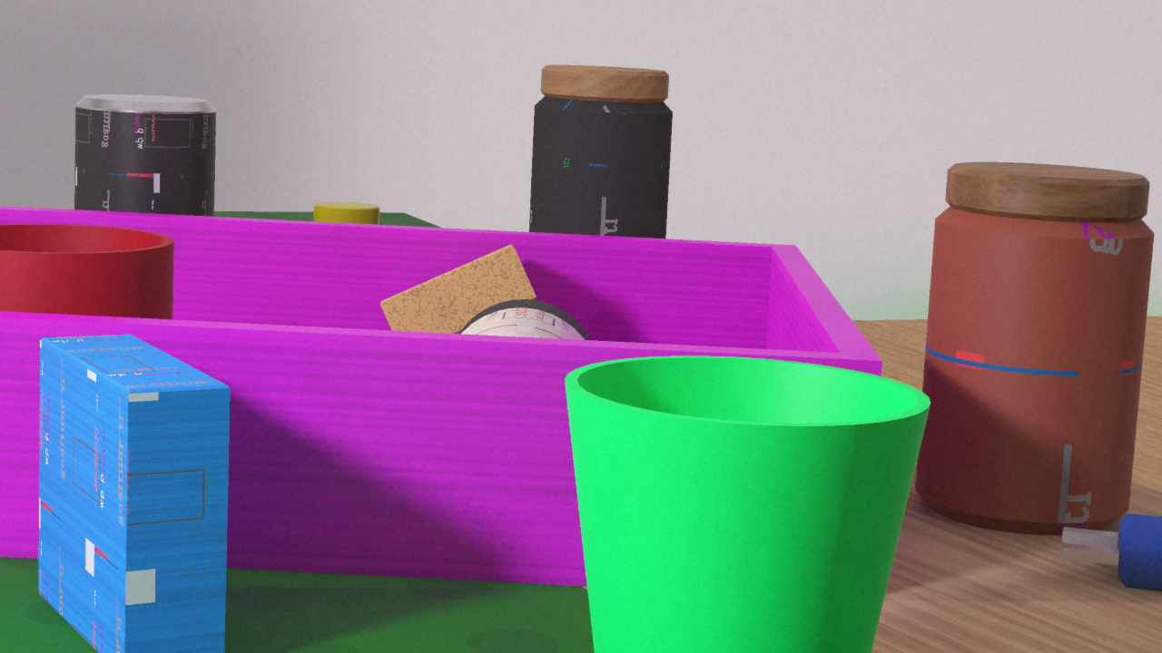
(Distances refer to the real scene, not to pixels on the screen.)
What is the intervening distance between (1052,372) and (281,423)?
0.267m

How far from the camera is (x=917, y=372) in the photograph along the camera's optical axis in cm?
518.1

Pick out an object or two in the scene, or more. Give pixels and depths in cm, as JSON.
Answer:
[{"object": "jar", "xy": [1035, 346], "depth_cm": 70.9}]

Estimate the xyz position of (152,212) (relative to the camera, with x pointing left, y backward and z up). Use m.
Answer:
(0.201, -0.963, 0.053)

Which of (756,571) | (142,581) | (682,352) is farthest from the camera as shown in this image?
(682,352)

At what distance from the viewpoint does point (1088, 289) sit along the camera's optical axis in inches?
27.80

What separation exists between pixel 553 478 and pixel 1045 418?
0.620 ft

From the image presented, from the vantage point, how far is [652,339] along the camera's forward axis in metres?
0.915

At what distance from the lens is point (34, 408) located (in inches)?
24.75

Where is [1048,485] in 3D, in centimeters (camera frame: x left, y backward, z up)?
(-16.2, -71.6, -5.5)

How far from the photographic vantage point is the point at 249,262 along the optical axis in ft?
2.992

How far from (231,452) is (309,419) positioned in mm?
26

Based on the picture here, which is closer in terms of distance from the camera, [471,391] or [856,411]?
[856,411]

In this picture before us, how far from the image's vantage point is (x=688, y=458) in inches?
18.29

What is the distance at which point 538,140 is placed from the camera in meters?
1.011

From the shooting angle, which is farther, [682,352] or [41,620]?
[682,352]

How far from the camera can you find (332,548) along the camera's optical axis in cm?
63.4

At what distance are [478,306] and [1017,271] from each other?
0.223m
